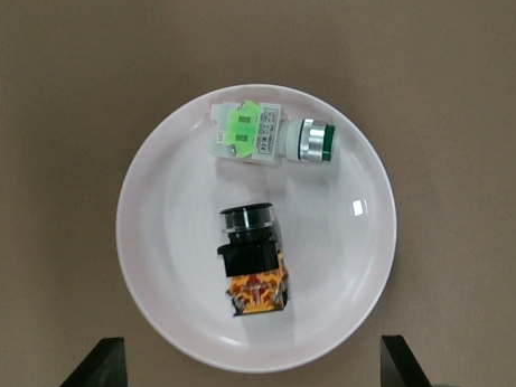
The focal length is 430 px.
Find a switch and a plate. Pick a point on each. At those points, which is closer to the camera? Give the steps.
Switch: pixel (252, 264), depth ≈ 26.5 cm
Plate: pixel (161, 252), depth ≈ 30.1 cm
Compare the depths: 26.5 < 30.1
Closer to the camera: switch
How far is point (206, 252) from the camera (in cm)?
29.6
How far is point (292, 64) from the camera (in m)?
0.304
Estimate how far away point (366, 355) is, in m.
0.277
